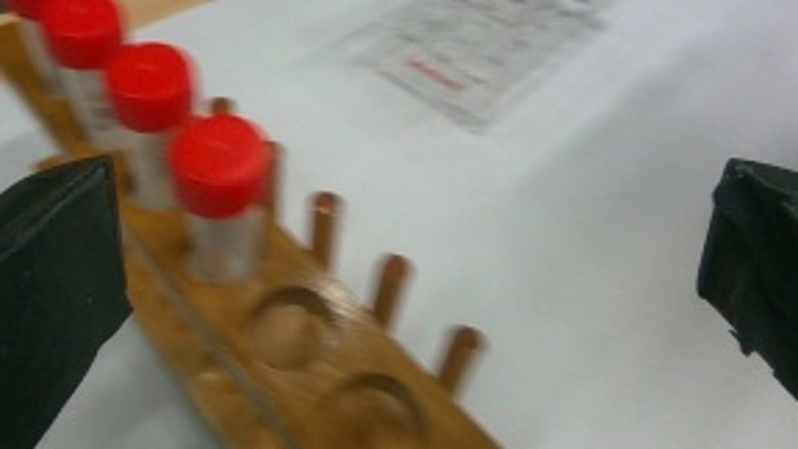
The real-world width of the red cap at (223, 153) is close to 2 cm.
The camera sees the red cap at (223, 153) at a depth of 12 cm.
